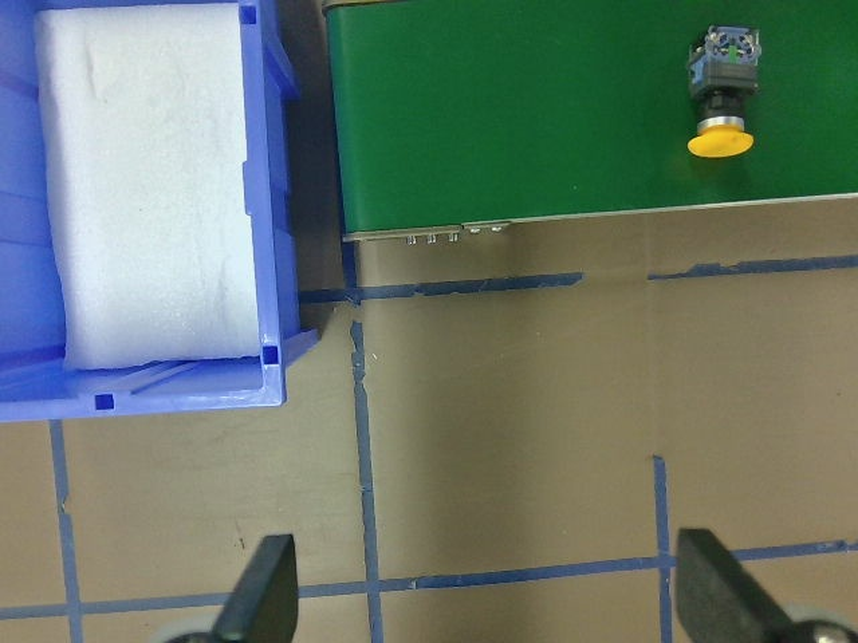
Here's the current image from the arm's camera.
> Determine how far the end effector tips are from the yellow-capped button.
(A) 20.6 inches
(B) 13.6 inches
B
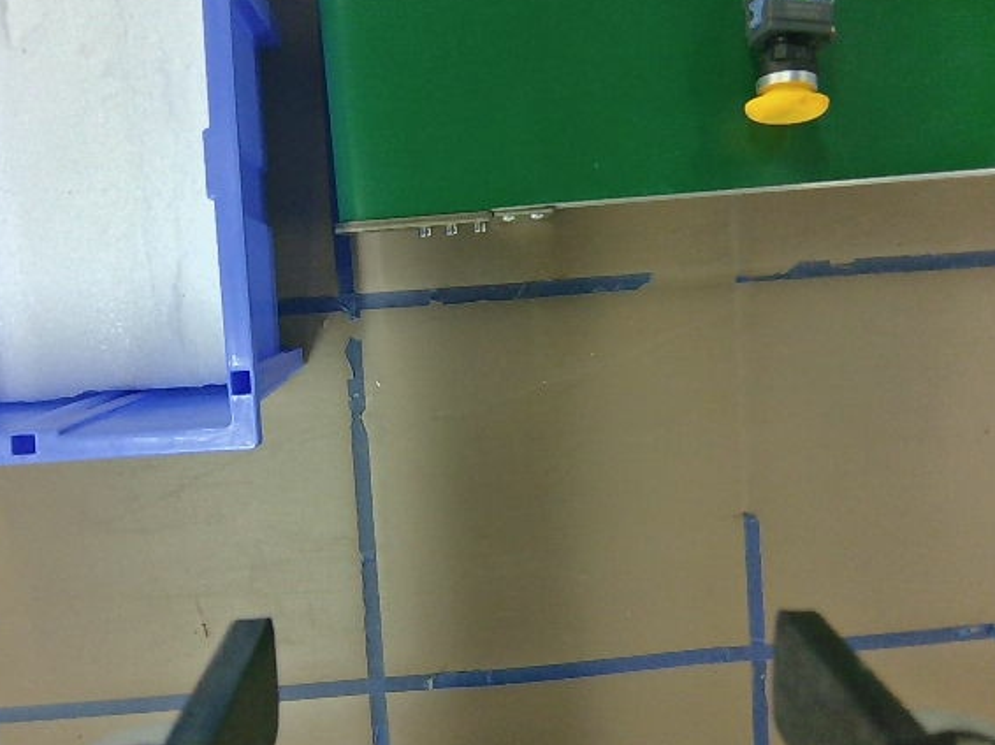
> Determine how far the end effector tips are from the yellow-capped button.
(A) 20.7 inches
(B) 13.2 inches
B
